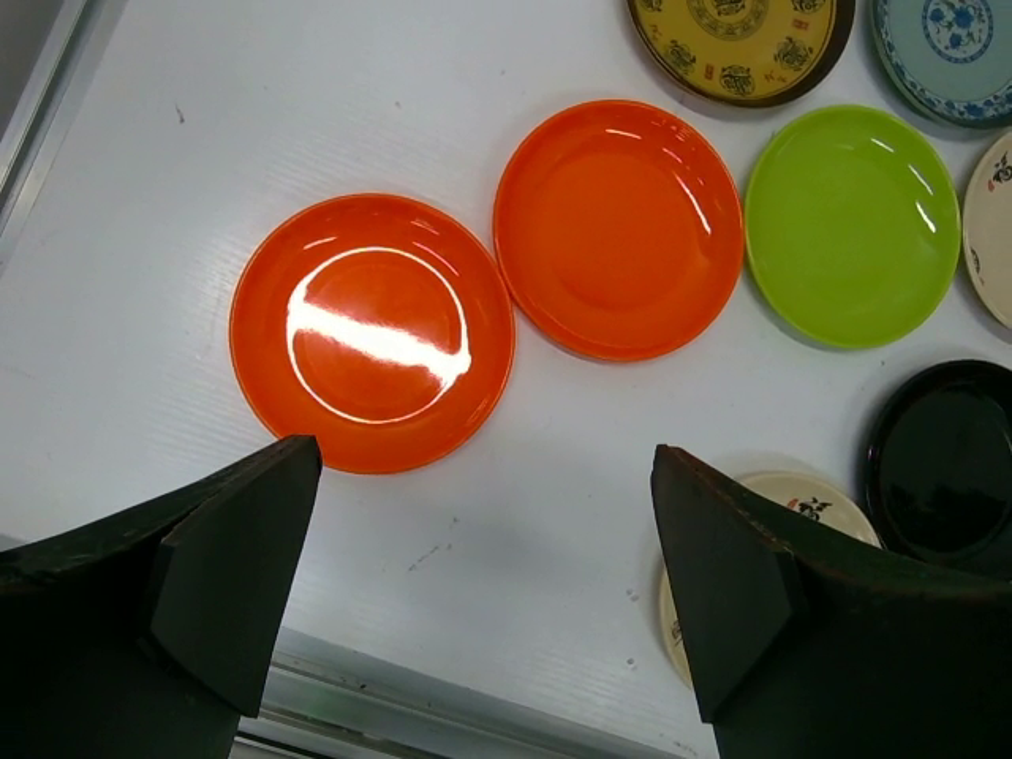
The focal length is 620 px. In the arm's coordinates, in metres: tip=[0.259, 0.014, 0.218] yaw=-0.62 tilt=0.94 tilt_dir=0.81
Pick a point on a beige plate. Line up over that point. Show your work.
Beige plate: pixel (989, 193)
Where the gripper would land: (430, 429)
Gap right in the picture ~ 0.368 m
Gap up in the picture ~ 0.159 m
Picture right, in the arm's axes = (cos(yaw), sin(yaw)) = (cos(-0.62), sin(-0.62)) = (0.814, -0.581)
Picture up, in the arm's axes = (-sin(yaw), cos(yaw)) = (0.581, 0.814)
Move = gap right * picture right + gap up * picture up = 0.368 * (0.814, -0.581) + 0.159 * (0.581, 0.814) = (0.392, -0.084) m
Goal = tip + move = (0.259, 0.014) + (0.392, -0.084) = (0.651, -0.070) m
Length of the move = sqrt(0.392**2 + (-0.084)**2) = 0.401 m
Lined up before the move (within 0.02 m)? 0.401 >= 0.02, so no
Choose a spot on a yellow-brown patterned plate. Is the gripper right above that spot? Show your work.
Yellow-brown patterned plate: pixel (753, 54)
Where the gripper would land: (430, 429)
Gap right in the picture ~ 0.196 m
Gap up in the picture ~ 0.233 m
Picture right, in the arm's axes = (cos(yaw), sin(yaw)) = (cos(-0.62), sin(-0.62)) = (0.814, -0.581)
Picture up, in the arm's axes = (-sin(yaw), cos(yaw)) = (0.581, 0.814)
Move = gap right * picture right + gap up * picture up = 0.196 * (0.814, -0.581) + 0.233 * (0.581, 0.814) = (0.295, 0.076) m
Goal = tip + move = (0.259, 0.014) + (0.295, 0.076) = (0.554, 0.090) m
Length of the move = sqrt(0.295**2 + 0.076**2) = 0.305 m
Lined up (within 0.02 m)? 0.305 >= 0.02, so no
